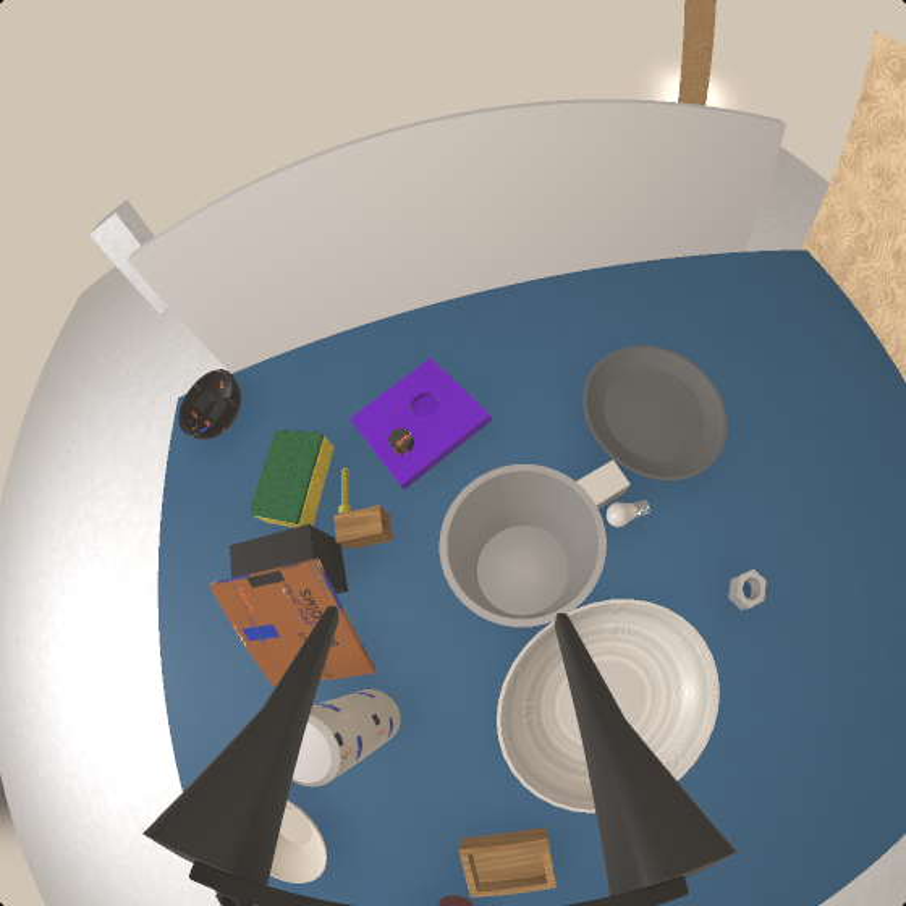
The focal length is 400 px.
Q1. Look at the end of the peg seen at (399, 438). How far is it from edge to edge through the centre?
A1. 2.4cm

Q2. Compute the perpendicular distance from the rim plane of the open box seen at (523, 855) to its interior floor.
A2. 1.7cm

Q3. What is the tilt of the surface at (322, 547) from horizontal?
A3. 90 degrees

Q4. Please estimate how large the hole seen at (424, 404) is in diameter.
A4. 3.1cm

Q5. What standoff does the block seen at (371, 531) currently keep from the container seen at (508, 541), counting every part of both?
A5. 7.8cm

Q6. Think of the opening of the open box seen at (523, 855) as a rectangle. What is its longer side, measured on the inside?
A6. 6.1cm

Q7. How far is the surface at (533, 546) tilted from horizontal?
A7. 0 degrees

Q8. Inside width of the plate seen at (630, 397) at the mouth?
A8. 15.4cm

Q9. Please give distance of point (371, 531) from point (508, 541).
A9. 12.4cm

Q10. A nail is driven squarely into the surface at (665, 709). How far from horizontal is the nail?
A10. 62 degrees

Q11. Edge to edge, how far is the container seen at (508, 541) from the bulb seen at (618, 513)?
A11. 4.2cm

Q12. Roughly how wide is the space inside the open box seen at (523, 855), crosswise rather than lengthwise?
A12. 4.8cm

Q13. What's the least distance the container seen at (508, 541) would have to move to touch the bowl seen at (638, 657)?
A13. 0.5cm

